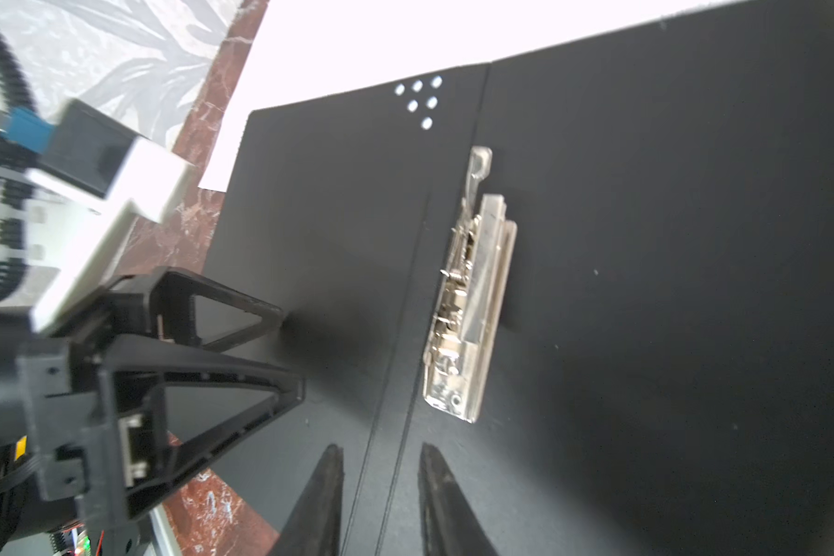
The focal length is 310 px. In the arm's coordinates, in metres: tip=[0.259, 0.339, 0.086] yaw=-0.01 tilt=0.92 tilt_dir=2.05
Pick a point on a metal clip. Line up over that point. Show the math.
Metal clip: at (468, 298)
Spot straight below the gripper: (456, 430)
Gap right in the picture ≈ 0.014 m
Gap up in the picture ≈ 0.061 m
Picture right, in the arm's axes = (cos(yaw), sin(yaw)) = (cos(-0.01), sin(-0.01)) = (1.000, -0.010)
Picture up, in the arm's axes = (-sin(yaw), cos(yaw)) = (0.010, 1.000)
Move = gap right × picture right + gap up × picture up = 0.014 × (1.000, -0.010) + 0.061 × (0.010, 1.000) = (0.015, 0.061) m
Target = tip + move = (0.259, 0.339) + (0.015, 0.061) = (0.274, 0.400) m
Distance to move = √(0.015² + 0.061²) = 0.063 m
Lined up to begin with (within 0.02 m)? 0.063 ≥ 0.02, so no
